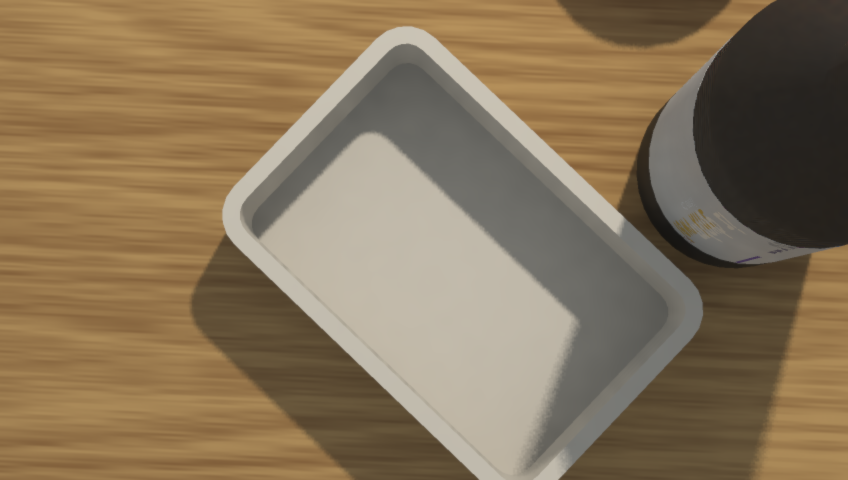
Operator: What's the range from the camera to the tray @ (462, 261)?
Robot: 71.1 cm
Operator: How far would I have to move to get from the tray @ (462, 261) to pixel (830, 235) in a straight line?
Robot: 21.3 cm
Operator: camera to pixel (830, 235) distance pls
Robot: 52.5 cm
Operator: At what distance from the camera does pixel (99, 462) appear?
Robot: 70.9 cm
